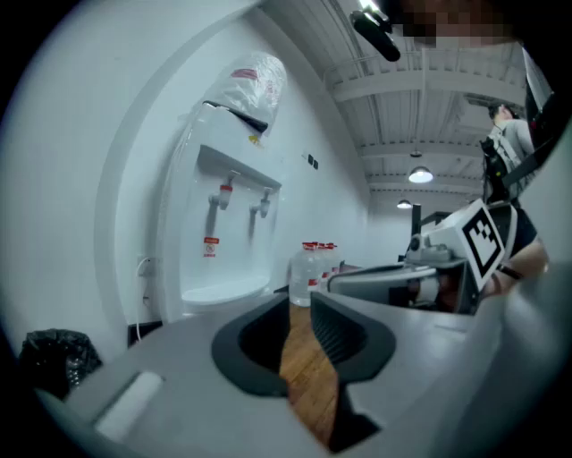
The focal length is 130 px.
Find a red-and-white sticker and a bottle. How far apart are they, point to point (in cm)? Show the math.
Red-and-white sticker: pixel (211, 242), depth ≈ 25.9 cm
Bottle: pixel (307, 269), depth ≈ 97.1 cm
Gap in the image plane ≈ 41.0 cm
Depth gap = 97.1 − 25.9 = 71.2 cm
Total distance = √(gap in the image plane² + depth gap²) = √(41.0² + 71.2²) = 82.2 cm
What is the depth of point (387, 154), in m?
2.296
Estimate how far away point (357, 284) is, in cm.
10.6
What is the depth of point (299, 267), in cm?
99.4
